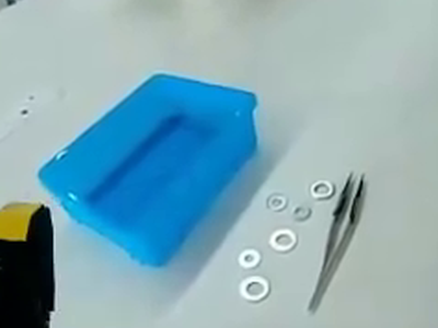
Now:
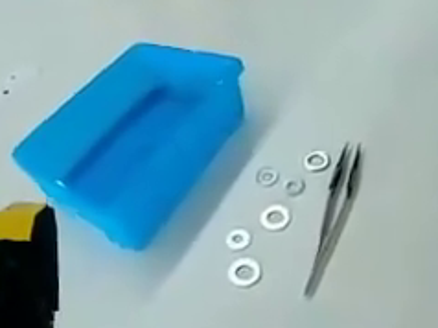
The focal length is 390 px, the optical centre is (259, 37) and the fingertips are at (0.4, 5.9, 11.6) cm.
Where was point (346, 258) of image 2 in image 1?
[349, 277]
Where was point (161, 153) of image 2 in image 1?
[182, 181]
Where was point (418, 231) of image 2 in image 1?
[415, 254]
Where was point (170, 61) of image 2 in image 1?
[188, 93]
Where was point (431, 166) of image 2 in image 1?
[429, 195]
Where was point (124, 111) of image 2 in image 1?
[144, 138]
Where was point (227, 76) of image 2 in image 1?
[242, 109]
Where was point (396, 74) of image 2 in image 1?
[400, 107]
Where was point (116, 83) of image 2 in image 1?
[137, 112]
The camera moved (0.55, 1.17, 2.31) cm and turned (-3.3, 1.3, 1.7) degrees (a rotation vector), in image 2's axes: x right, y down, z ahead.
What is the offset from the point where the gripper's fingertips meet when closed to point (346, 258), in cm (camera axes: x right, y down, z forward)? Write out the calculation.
Match in image 1: (349, 277)
Lens distortion: too large to triangulate
Depth by eye ≈ 19.7 cm
Right of the camera ≈ 5.1 cm
Down from the camera ≈ 12.9 cm
From the fingertips = (right, down, depth) − fingertips = (5.1, 12.9, 19.7) − (0.4, 5.9, 11.6) = (4.7, 7.0, 8.1) cm
Between the fingers? no
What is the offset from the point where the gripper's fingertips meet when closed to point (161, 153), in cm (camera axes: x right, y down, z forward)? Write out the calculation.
Match in image 1: (182, 181)
Lens distortion: too large to triangulate
Depth by eye ≈ 23.0 cm
Right of the camera ≈ -6.1 cm
Down from the camera ≈ 7.3 cm
From the fingertips = (right, down, depth) − fingertips = (-6.1, 7.3, 23.0) − (0.4, 5.9, 11.6) = (-6.5, 1.4, 11.4) cm
Between the fingers? no
